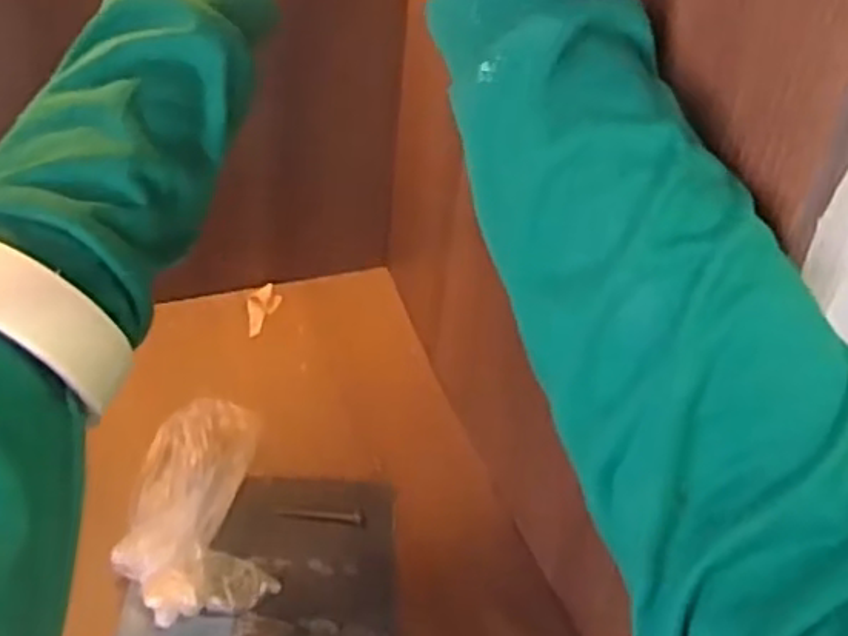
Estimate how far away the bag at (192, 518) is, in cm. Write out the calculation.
Edge pixels: (194, 401), (194, 615)
Real size ≈ 11.5 cm
Size in the image = 615 - 401 = 214 px
Focal length ≈ 920 px
Depth = focal length · real size / size in the image = 920 · 11.5 / 214 = 49.4 cm
